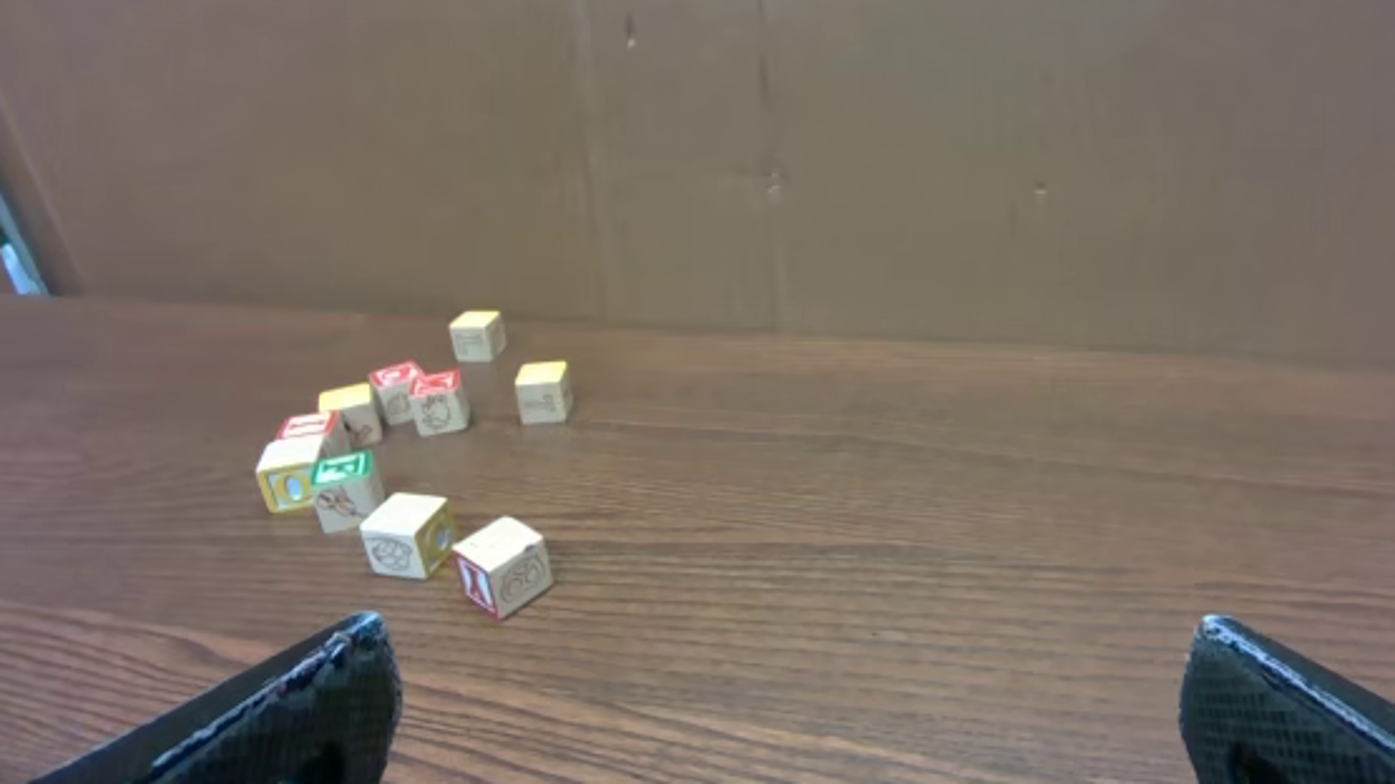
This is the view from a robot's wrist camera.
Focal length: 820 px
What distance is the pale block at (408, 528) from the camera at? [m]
0.387 m
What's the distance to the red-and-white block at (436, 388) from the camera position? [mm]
521 mm
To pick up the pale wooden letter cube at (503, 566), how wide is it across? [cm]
4.2 cm
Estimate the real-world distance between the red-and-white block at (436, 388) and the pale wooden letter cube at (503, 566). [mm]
201 mm
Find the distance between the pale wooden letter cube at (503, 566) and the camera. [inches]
14.3 in
